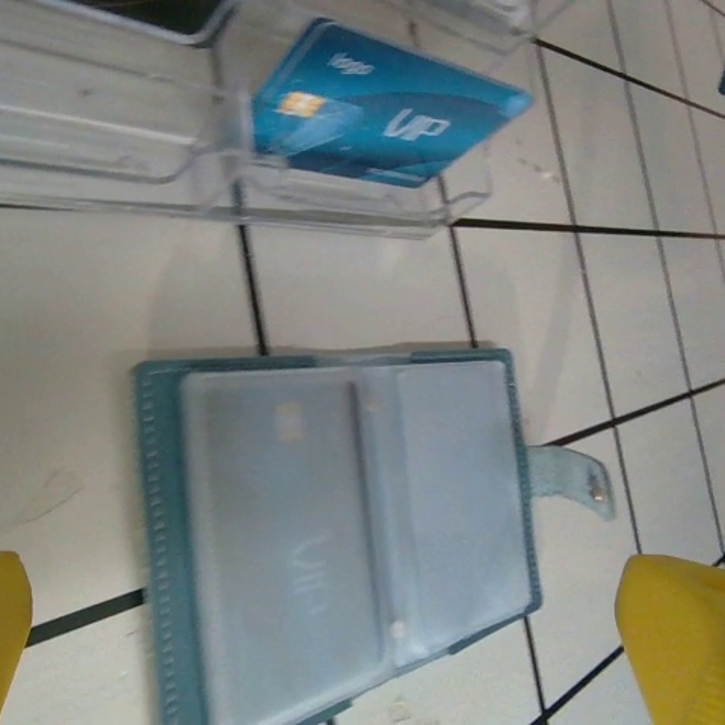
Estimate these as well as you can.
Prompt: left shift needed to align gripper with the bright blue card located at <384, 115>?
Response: no

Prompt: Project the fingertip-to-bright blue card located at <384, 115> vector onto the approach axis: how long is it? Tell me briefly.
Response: 4.6 in ahead.

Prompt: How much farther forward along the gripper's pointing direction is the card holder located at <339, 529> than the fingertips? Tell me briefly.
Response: Approximately 2.6 in.

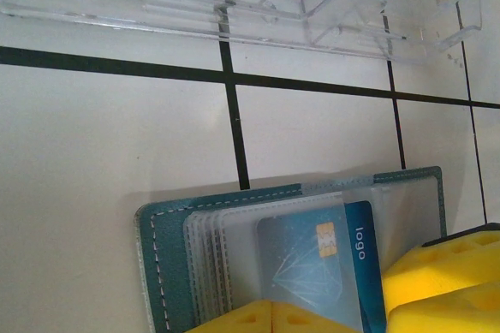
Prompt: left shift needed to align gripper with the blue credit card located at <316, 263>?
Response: no

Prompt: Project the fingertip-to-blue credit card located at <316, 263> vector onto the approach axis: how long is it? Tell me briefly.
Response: 0.8 in ahead.

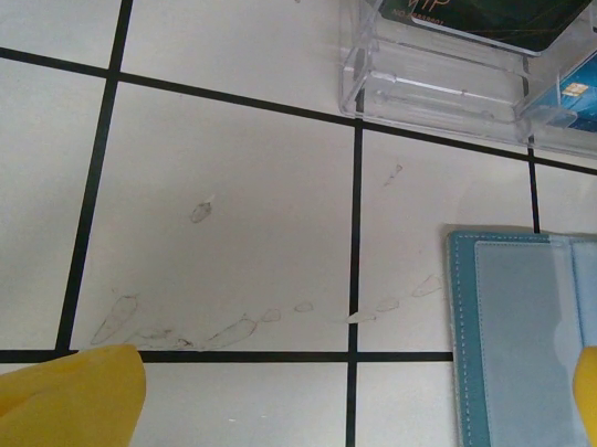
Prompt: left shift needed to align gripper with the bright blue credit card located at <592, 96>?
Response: no

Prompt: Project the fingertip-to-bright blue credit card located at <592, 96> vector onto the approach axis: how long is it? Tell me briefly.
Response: 5.9 in ahead.

